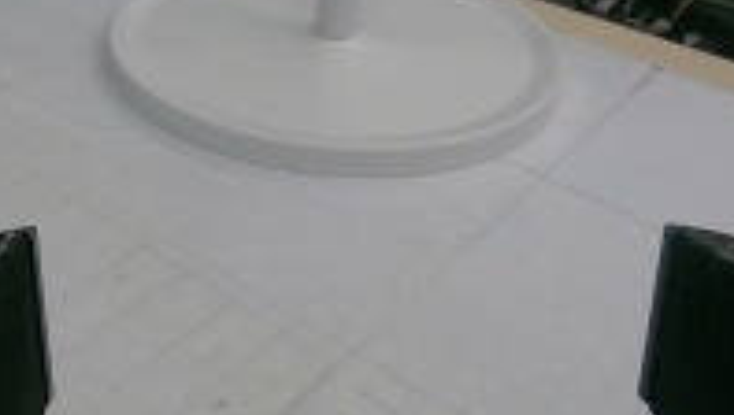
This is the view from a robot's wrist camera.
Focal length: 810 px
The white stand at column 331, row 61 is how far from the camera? 35.5 centimeters.
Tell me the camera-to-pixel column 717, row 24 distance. 107.9 centimeters.
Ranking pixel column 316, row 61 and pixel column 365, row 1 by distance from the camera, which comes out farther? Pixel column 365, row 1.
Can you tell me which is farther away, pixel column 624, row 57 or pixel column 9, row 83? Pixel column 624, row 57.
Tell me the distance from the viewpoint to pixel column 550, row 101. 35.0 centimeters.
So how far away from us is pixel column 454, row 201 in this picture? 29.8 centimeters.
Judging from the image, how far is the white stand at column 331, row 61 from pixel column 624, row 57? 15.5 centimeters.
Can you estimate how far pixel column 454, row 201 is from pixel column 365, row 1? 15.7 centimeters.
